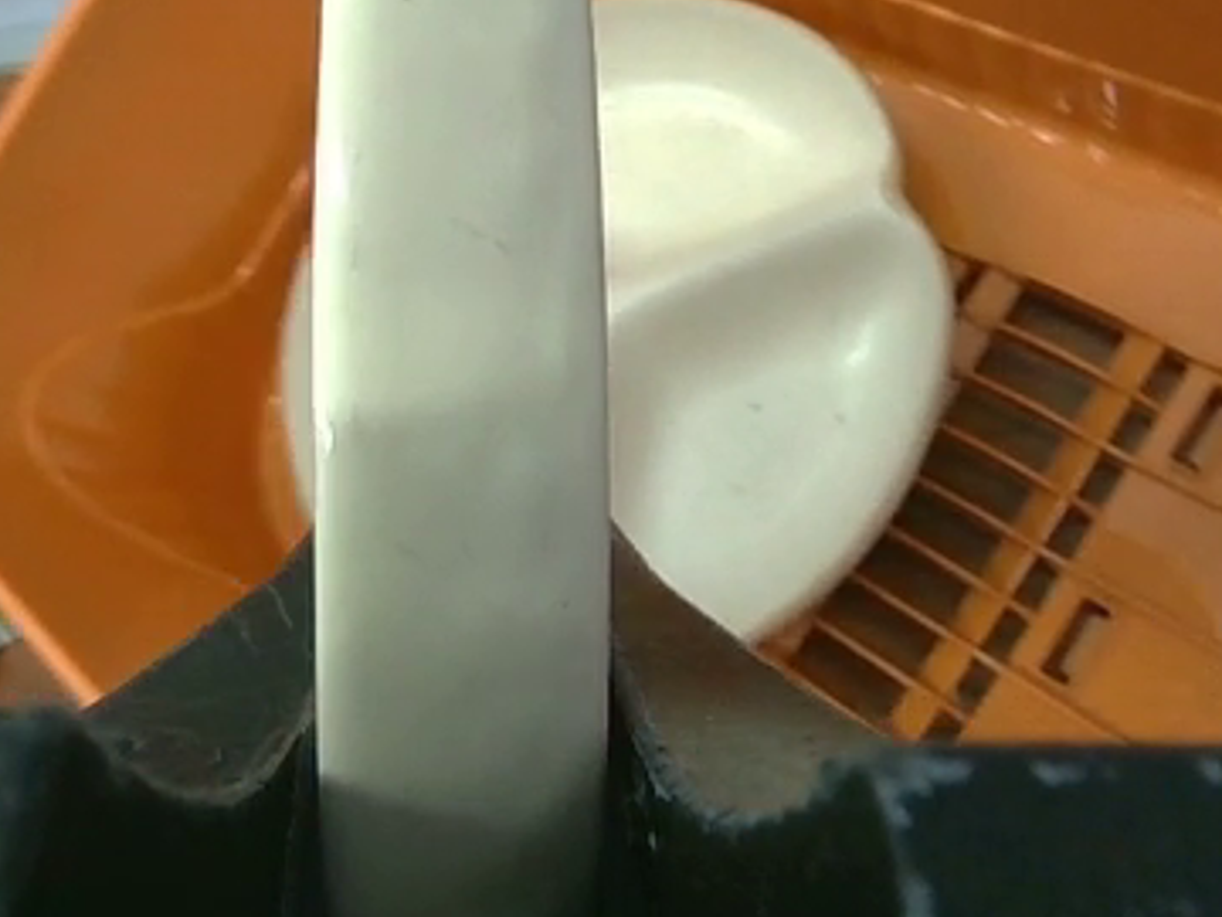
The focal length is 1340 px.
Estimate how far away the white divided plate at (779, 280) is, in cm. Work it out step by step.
Actual span: about 17.3 cm
Edges: (766, 13), (788, 621)
Apparent span = sqrt((788 - 766)^2 + (621 - 13)^2) = 608 px
Distance from the camera = focal length * actual span / apparent span = 1340 * 17.3 / 608 = 38.1 cm
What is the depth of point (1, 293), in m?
0.389
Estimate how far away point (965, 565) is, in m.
0.357
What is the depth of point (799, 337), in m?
0.365
